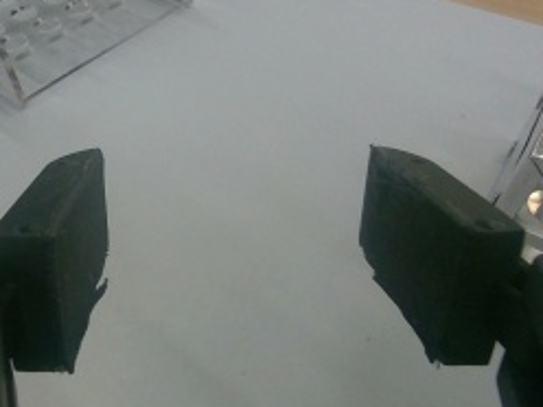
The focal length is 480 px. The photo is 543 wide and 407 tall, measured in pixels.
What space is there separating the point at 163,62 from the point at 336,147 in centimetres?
12.7

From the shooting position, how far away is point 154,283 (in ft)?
0.644

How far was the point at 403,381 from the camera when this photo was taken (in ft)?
0.590

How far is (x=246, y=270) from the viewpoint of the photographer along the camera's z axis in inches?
8.04

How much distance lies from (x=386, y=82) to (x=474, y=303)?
23.2 centimetres

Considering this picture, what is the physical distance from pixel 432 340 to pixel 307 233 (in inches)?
5.22

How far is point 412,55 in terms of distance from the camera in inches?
12.32

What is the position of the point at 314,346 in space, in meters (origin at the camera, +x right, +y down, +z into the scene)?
(0.015, 0.054, 0.185)

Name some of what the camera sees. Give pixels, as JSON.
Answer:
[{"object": "clear rack", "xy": [55, 1]}]

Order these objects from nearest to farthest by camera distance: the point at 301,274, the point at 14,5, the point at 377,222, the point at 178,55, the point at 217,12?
1. the point at 377,222
2. the point at 301,274
3. the point at 14,5
4. the point at 178,55
5. the point at 217,12

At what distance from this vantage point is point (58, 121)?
0.844 feet

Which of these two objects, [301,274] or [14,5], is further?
[14,5]

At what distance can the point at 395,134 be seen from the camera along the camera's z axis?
0.265 m

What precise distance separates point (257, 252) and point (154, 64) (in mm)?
156

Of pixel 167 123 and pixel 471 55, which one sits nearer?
pixel 167 123

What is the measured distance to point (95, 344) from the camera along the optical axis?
177 mm

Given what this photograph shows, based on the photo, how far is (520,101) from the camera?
28.8 centimetres

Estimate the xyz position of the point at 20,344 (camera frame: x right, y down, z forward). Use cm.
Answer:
(-3.9, 2.2, 7.1)
